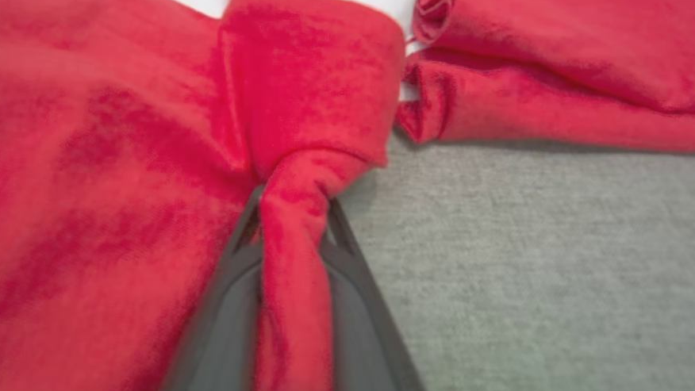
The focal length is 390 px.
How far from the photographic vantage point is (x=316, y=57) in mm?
85

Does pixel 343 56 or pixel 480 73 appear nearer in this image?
pixel 343 56

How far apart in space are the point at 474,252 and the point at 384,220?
0.03m

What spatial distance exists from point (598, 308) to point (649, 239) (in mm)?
29

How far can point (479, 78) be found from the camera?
11.5 centimetres

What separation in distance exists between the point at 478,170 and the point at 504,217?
0.055 ft

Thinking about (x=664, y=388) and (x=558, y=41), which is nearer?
(x=664, y=388)

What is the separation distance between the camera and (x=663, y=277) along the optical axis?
0.358 feet

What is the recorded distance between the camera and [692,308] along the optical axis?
0.345 ft

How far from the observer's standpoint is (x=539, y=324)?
9.9 cm

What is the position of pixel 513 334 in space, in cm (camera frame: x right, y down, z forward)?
(3.8, 3.2, 9.7)

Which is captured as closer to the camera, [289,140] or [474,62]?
[289,140]

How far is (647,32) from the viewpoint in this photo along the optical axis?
0.14 meters

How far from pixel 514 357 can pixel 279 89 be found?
0.267ft

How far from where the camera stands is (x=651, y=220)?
119 millimetres

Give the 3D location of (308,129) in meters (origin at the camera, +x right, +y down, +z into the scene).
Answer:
(-0.009, -0.014, 0.083)

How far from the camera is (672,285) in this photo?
10.8cm
